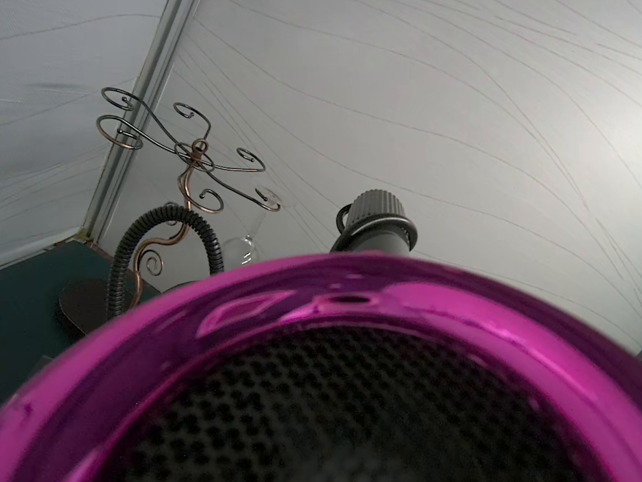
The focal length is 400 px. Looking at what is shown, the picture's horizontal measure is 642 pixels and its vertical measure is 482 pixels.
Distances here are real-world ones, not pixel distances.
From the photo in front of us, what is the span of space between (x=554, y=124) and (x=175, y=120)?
66.2 centimetres

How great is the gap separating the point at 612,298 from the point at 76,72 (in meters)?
0.93

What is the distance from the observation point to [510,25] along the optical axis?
0.62 metres

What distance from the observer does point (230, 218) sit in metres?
0.80

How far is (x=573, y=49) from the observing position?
0.60m

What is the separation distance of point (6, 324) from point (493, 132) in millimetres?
780

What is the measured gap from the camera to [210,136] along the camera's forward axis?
76.8cm

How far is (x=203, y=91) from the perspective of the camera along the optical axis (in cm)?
74.9

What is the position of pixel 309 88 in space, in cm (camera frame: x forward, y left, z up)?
(70.8, 1.8, 24.3)

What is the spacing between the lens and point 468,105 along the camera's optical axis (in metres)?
0.66

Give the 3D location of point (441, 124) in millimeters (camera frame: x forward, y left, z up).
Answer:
(675, -205, 182)

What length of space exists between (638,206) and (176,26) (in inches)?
32.40

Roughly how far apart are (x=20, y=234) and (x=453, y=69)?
741 mm

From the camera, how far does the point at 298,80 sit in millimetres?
708

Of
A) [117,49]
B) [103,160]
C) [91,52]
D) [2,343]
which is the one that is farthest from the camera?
[103,160]

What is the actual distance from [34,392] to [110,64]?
70.5 cm

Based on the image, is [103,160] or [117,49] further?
[103,160]

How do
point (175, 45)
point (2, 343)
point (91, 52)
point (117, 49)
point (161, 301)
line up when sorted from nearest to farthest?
point (161, 301) < point (2, 343) < point (91, 52) < point (117, 49) < point (175, 45)

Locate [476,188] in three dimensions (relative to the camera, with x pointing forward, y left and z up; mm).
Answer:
(691, -273, 84)

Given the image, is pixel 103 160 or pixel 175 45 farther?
pixel 103 160

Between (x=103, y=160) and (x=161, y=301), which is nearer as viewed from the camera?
(x=161, y=301)

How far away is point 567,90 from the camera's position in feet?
2.04

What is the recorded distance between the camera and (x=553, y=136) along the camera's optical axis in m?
0.64
